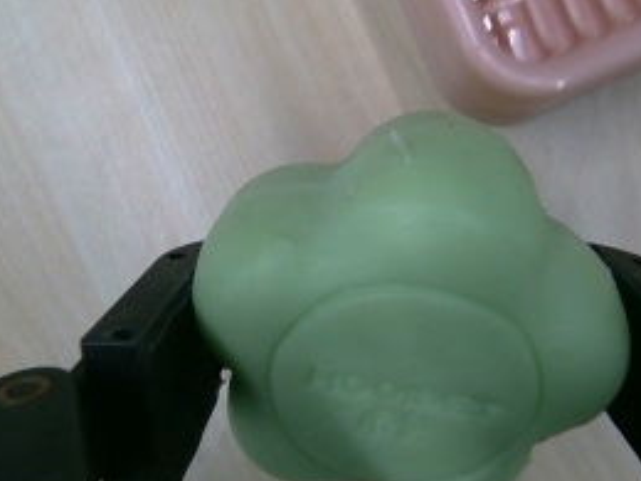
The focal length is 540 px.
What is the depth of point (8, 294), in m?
0.157
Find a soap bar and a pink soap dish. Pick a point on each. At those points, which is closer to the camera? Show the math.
Soap bar: pixel (410, 312), depth ≈ 6.4 cm
Pink soap dish: pixel (541, 16), depth ≈ 12.9 cm
Comparison: 6.4 < 12.9
Closer: soap bar
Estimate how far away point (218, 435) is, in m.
0.159
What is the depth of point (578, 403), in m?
0.071
